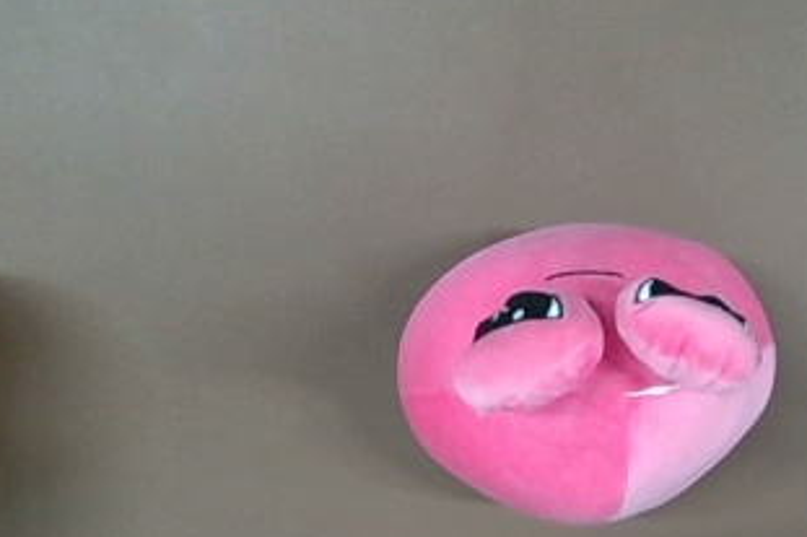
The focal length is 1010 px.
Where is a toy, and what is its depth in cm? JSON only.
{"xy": [585, 361], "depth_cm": 38.0}
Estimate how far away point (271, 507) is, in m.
0.591
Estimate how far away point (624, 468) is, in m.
0.436
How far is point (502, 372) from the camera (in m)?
0.377
